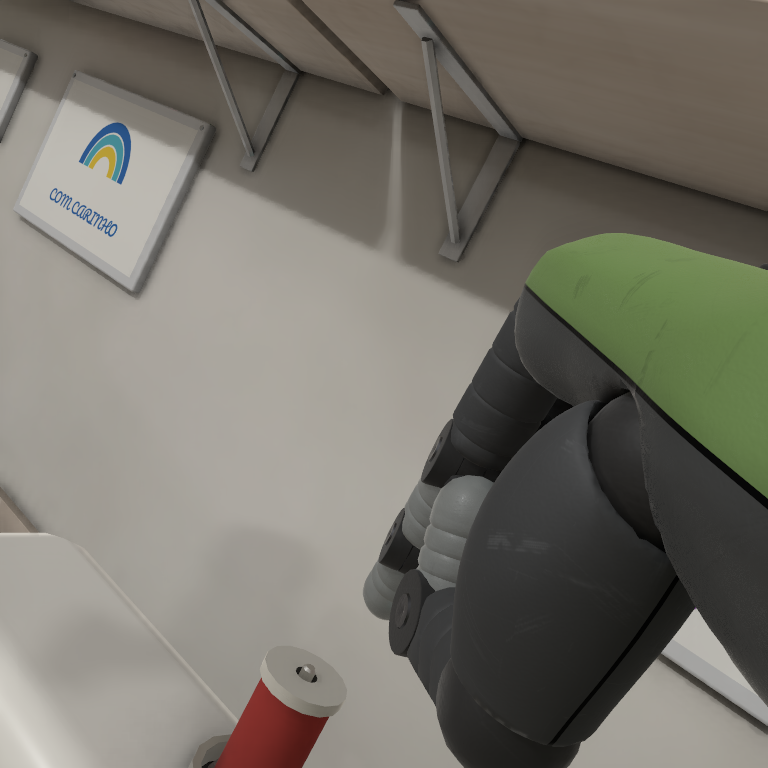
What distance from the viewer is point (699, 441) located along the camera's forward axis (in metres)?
0.071

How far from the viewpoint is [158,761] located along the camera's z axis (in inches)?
9.43

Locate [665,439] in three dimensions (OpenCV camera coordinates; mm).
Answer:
(30, 6, 76)

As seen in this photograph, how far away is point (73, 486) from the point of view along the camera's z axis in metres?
0.770

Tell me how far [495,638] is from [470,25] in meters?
0.397

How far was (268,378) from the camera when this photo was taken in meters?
0.652

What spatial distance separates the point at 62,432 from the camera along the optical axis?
0.796m

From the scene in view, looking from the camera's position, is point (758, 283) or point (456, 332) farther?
point (456, 332)

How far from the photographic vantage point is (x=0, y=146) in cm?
97.4

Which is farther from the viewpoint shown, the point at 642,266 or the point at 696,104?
the point at 696,104

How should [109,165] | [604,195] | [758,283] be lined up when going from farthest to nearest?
[109,165], [604,195], [758,283]

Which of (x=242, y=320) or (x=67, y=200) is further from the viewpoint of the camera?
(x=67, y=200)

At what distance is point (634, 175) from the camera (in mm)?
507

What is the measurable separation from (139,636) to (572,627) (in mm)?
257

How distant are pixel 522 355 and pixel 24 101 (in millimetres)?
1048

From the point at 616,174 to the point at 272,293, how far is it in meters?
0.318

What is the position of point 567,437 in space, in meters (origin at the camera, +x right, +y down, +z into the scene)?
(0.023, 0.007, 0.091)

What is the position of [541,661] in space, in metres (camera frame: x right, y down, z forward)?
(0.020, 0.036, 0.092)

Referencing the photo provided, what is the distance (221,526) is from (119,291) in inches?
11.95

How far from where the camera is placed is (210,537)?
65.5 centimetres

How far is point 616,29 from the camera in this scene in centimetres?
33.5

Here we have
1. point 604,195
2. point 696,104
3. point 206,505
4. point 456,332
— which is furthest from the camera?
point 206,505

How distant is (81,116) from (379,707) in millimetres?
745
